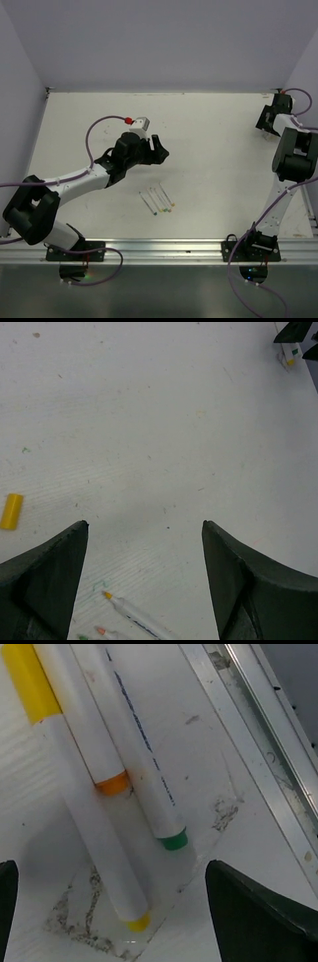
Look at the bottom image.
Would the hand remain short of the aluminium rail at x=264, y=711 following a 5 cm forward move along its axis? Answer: yes
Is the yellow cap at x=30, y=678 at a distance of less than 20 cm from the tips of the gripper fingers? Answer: yes
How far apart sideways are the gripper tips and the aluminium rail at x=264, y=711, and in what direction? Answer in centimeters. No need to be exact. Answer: 7 cm to the right
